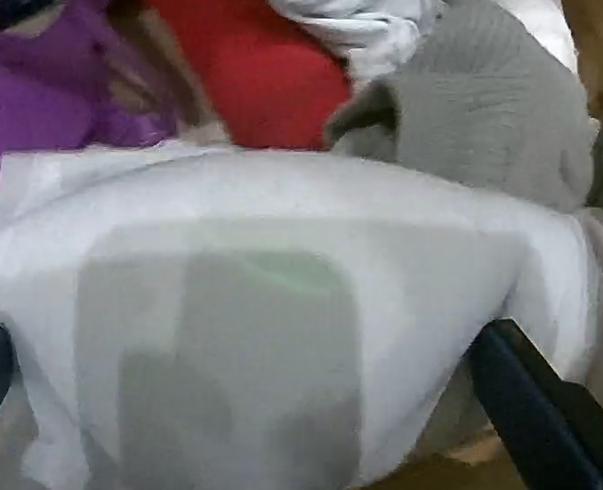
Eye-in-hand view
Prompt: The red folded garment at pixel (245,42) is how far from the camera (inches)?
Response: 7.8 in

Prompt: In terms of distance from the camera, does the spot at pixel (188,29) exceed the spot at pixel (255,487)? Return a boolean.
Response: True

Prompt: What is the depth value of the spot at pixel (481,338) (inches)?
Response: 4.4 in

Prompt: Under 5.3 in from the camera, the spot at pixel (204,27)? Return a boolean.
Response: False

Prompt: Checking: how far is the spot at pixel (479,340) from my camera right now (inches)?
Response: 4.4 in

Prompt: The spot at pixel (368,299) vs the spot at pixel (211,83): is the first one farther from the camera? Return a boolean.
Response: False

